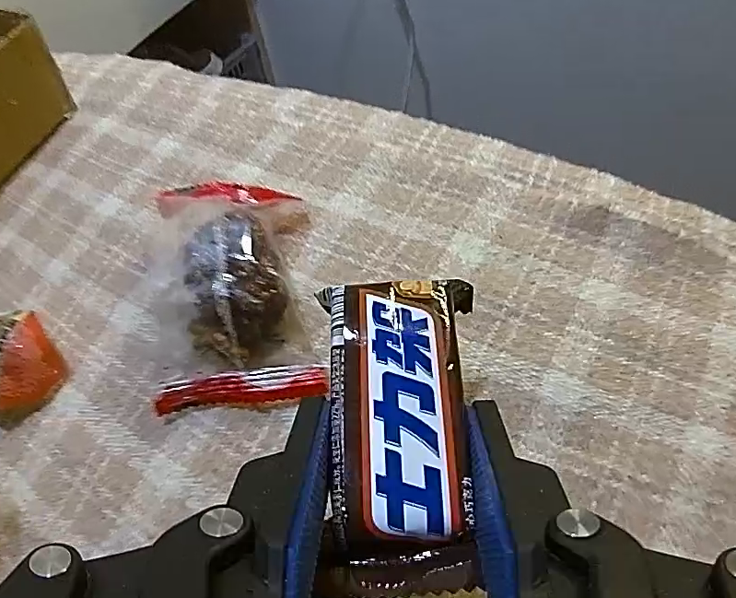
1. i need the depth for point [23, 404]
Tell me briefly.
Approximately 17.7 cm.
2. Tell me if point [417, 216] is farther away than point [211, 455].
Yes
3. Give me the range from the camera to point [390, 424]. Tell me briefly.
About 11.1 cm from the camera.
